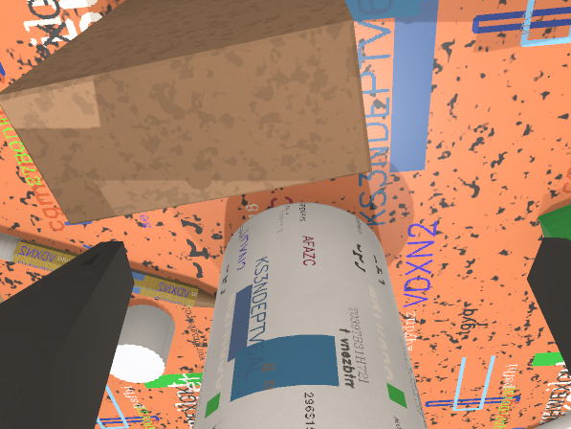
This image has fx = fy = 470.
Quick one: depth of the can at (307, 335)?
0.139 m
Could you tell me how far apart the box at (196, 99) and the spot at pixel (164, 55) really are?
0.010 m
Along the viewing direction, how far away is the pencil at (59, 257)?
0.210 m
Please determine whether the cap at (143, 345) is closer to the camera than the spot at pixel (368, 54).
nope
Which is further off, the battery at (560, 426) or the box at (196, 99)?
the battery
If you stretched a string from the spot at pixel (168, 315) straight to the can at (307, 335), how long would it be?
0.122 m
